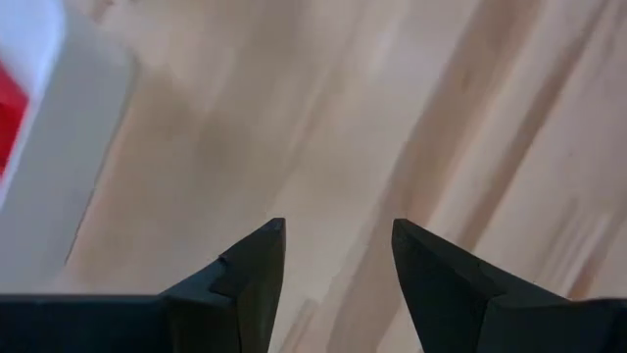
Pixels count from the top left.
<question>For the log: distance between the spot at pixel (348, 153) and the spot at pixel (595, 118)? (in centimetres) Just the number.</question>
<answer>19.2</answer>
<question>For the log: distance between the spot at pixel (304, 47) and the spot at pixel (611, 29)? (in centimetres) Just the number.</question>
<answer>22.8</answer>
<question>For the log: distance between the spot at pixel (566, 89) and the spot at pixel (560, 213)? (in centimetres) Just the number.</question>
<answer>9.4</answer>
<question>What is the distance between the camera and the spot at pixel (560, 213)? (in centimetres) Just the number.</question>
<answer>24.6</answer>
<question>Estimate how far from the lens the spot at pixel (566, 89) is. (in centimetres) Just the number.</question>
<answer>23.6</answer>
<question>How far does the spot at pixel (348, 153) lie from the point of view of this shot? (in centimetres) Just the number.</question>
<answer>22.9</answer>
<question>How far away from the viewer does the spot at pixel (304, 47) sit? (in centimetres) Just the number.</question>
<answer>21.9</answer>
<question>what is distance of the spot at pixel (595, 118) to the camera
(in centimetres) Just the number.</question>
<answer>24.0</answer>
